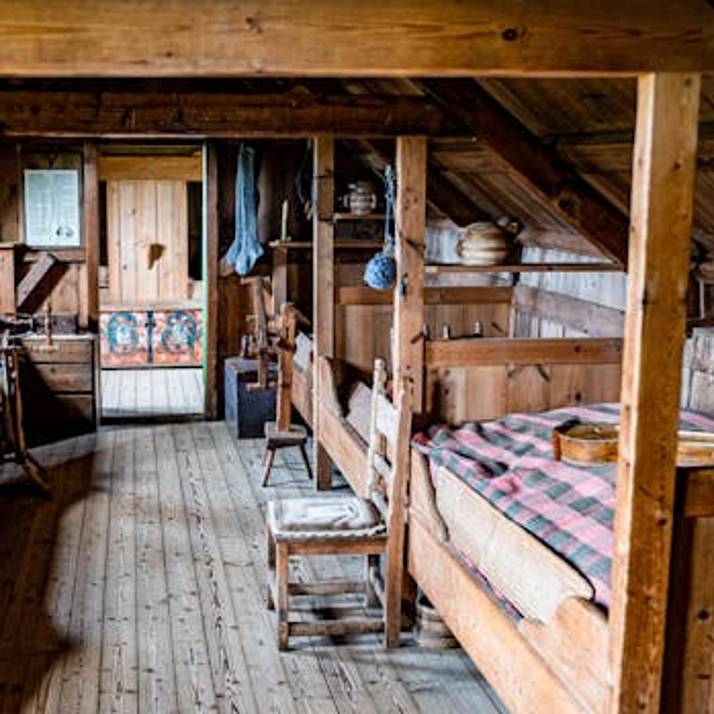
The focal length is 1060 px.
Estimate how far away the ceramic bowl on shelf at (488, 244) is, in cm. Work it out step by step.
Edge pixels: (456, 245), (513, 245)
Actual span: about 24.6 cm
Span in pixels = 513 - 456 = 57 px
Depth = focal length * actual span / span in pixels = 1060 * 24.6 / 57 = 457.5 cm
